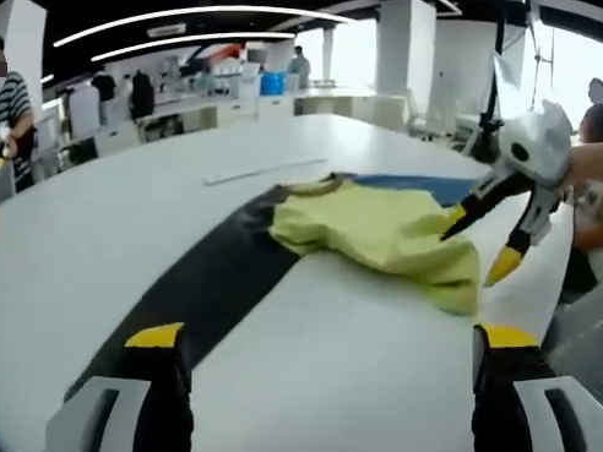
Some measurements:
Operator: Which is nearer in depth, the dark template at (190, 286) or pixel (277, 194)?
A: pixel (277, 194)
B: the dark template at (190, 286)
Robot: B: the dark template at (190, 286)
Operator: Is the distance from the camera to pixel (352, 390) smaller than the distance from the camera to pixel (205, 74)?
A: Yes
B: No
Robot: A: Yes
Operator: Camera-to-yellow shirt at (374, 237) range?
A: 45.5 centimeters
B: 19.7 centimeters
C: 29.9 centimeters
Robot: C: 29.9 centimeters
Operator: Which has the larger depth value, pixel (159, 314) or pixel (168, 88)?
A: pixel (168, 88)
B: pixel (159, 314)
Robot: A: pixel (168, 88)
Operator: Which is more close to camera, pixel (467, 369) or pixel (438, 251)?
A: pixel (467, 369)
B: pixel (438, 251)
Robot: A: pixel (467, 369)
